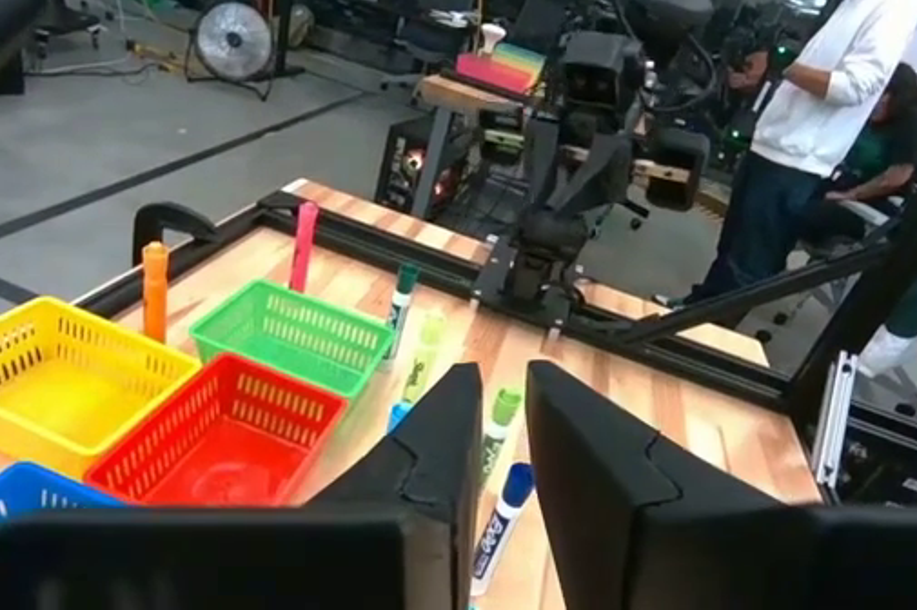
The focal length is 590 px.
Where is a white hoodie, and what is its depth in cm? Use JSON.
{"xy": [807, 131], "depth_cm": 184.8}
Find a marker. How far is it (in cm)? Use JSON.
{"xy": [496, 547], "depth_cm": 38.8}
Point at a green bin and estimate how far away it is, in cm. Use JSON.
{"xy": [311, 338], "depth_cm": 59.1}
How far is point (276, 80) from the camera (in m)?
4.463
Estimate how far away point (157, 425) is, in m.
0.407
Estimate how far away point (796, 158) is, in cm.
190.3
